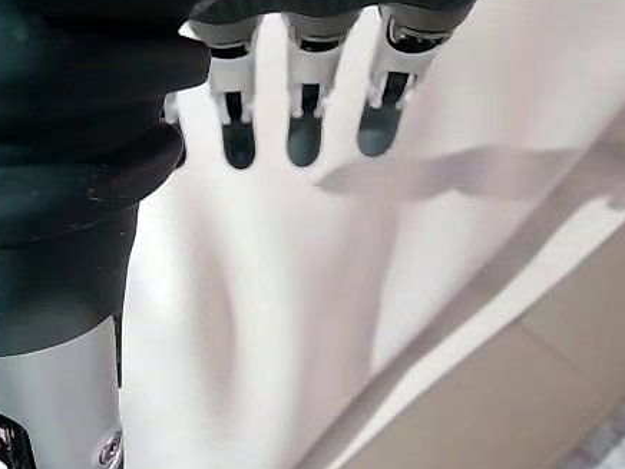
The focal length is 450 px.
| distance between the surface at 217,429 and the surface at 575,132 | 25.1 cm. |
| distance between the surface at 303,301 and the surface at 221,284 | 4.3 cm. |
| distance between the surface at 463,12 and the surface at 255,329 | 14.8 cm. |
| viewer distance to the surface at 179,267 | 20.1 cm. |
| the surface at 463,12 or the surface at 221,284 in front | The surface at 463,12. |
| deeper of the surface at 303,301 and the surface at 575,132 | The surface at 575,132. |
